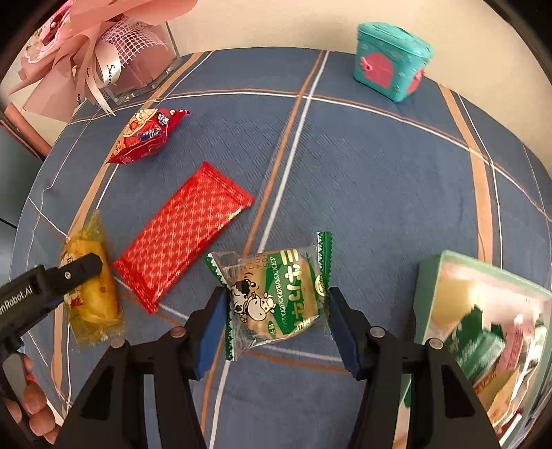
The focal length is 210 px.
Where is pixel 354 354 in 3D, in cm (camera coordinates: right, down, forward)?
(3.0, 4.4, 6.8)

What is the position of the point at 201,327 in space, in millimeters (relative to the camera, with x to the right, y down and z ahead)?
(-31, 38, 80)

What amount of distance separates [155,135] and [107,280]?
0.130 m

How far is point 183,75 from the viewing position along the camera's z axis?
24.4 cm

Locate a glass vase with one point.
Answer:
[138, 62]

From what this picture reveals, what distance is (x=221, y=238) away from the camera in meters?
0.154

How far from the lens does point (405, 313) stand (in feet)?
0.407

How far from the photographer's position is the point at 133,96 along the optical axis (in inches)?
9.77

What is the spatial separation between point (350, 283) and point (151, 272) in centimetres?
14.5

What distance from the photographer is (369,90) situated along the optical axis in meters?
0.193

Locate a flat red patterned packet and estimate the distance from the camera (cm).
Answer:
(186,231), 14.9 cm

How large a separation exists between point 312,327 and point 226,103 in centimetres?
23.4

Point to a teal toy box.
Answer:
(390, 62)

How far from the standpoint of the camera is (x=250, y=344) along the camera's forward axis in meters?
0.111

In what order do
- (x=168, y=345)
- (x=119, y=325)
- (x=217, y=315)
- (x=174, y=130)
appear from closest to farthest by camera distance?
(x=168, y=345), (x=217, y=315), (x=119, y=325), (x=174, y=130)

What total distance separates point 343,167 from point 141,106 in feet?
1.003

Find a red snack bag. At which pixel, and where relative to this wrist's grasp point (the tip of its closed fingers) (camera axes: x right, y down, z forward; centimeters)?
(145, 135), offset (-11.7, -12.7, 1.8)

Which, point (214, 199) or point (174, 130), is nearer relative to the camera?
point (214, 199)

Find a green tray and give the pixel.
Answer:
(483, 321)

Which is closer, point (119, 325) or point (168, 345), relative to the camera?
point (168, 345)

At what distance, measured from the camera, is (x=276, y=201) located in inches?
6.23

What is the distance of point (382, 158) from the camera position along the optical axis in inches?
6.31

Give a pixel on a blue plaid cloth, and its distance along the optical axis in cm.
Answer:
[362, 173], 15.8 cm
